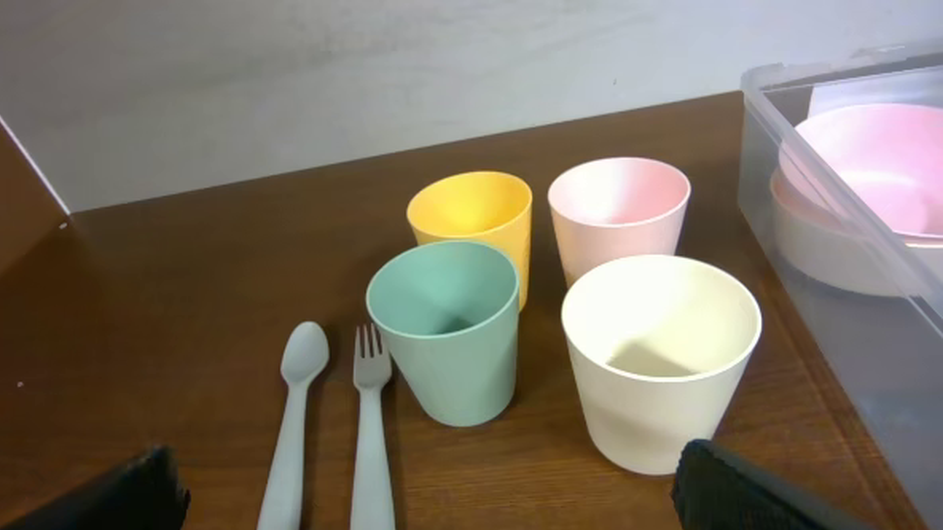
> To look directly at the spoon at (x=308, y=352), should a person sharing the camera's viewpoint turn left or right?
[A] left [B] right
A
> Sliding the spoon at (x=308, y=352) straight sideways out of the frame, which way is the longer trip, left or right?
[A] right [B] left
A
